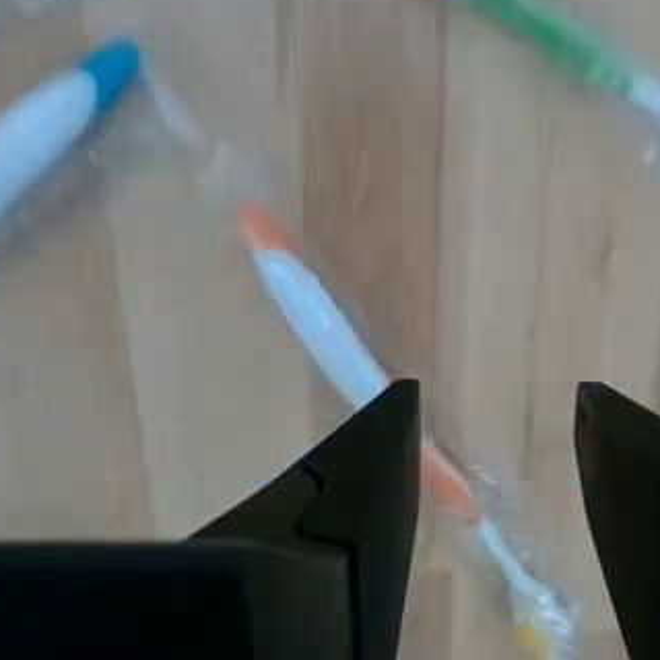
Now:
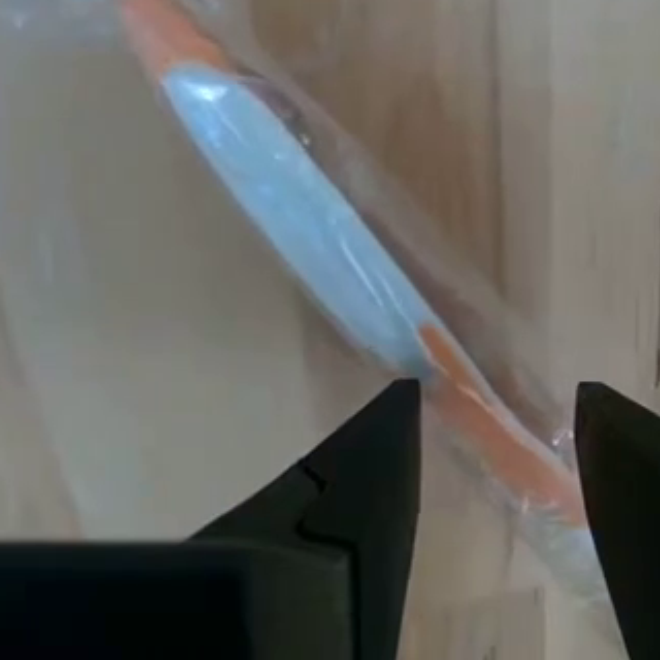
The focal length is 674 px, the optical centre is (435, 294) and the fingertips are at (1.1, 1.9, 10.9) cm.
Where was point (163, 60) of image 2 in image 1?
[258, 247]
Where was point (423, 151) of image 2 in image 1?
[392, 294]
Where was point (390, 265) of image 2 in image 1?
[372, 361]
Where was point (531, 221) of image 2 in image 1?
[454, 335]
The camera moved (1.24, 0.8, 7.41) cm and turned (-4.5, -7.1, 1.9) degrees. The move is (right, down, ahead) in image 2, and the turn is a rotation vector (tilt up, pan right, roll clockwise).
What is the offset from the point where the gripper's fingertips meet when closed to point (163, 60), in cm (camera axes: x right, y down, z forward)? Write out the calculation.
Same point in image 1: (258, 247)
Lens distortion: small
Without the rotation = (258, 247) rotated by (4.5, 7.1, -1.9) degrees = (342, 200)
Shift in x = 342 − 163 = 179 px
Pixels from centre = 342 − 435 = -93 px
Depth = (focal length × move right − pixels from centre × move ahead) ÷ shift = (674 × 1.24 − (-93) × 7.41) ÷ 179 = (835.76 − (-689.13)) ÷ 179 = 1524.89 ÷ 179 = 8.5 cm
Right of the camera = (x − centre x) × depth ÷ focal length = (163 − 435) × 8.5 ÷ 674 = -3.4 cm
Down from the camera = (y − centre y) × depth ÷ focal length = (60 − 294) × 8.5 ÷ 674 = -3.0 cm
Offset = (right, down, depth) − fingertips = (-3.4, -3.0, 8.5) − (1.1, 1.9, 10.9) = (-4.5, -4.9, -2.4) cm
Between the fingers? no
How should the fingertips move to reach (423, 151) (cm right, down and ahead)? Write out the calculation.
Same point in image 1: (392, 294)
Lens distortion: small
Without the rotation = (392, 294) rotated by (4.5, 7.1, -1.9) degrees = (475, 241)
Shift in y = 241 − 151 = 90 px
Pixels from centre = 241 − 294 = -53 px
Depth = (focal length × move down − pixels from centre × move ahead) ÷ shift = (674 × 0.8 − (-53) × 7.41) ÷ 90 = (539.2 − (-392.73)) ÷ 90 = 931.93 ÷ 90 = 10.4 cm
Right of the camera = (x − centre x) × depth ÷ focal length = (423 − 435) × 10.4 ÷ 674 = -0.2 cm
Down from the camera = (y − centre y) × depth ÷ focal length = (151 − 294) × 10.4 ÷ 674 = -2.2 cm
Offset = (right, down, depth) − fingertips = (-0.2, -2.2, 10.4) − (1.1, 1.9, 10.9) = (-1.3, -4.1, -0.5) cm
Between the fingers? no
